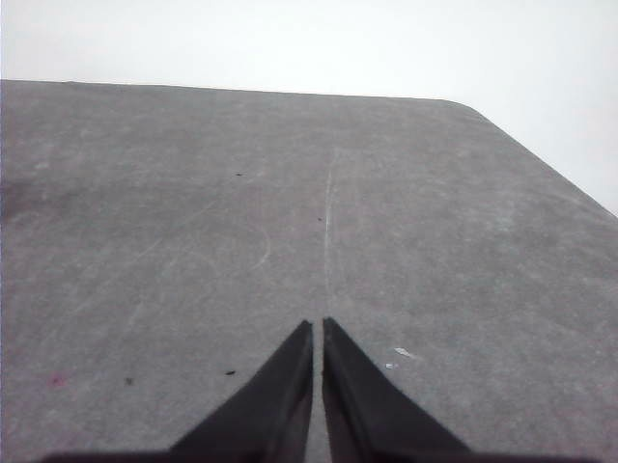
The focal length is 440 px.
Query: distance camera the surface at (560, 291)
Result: 331 millimetres
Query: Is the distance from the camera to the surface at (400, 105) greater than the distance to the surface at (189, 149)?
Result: yes
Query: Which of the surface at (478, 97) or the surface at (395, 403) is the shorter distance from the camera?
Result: the surface at (395, 403)
